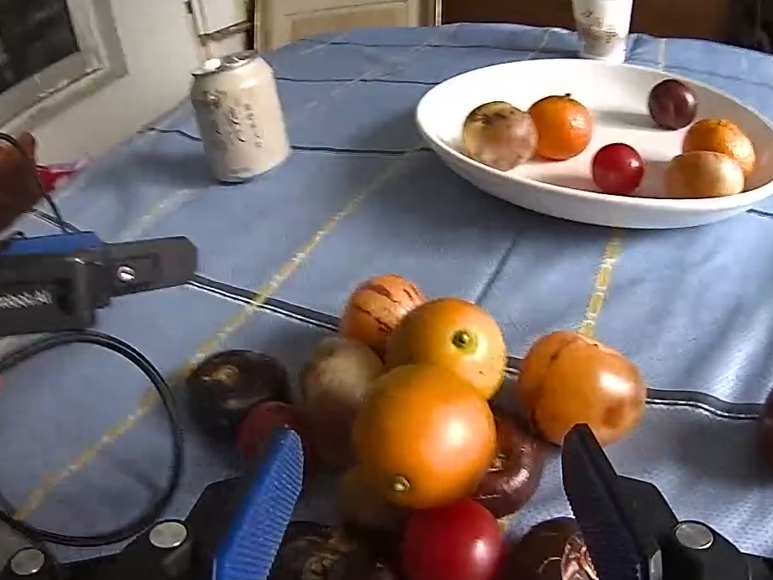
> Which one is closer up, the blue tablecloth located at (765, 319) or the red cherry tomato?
the red cherry tomato
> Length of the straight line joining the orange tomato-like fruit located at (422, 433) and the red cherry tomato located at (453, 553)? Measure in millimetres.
approximately 36 millimeters
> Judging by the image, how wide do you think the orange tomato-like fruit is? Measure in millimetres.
approximately 38 millimeters
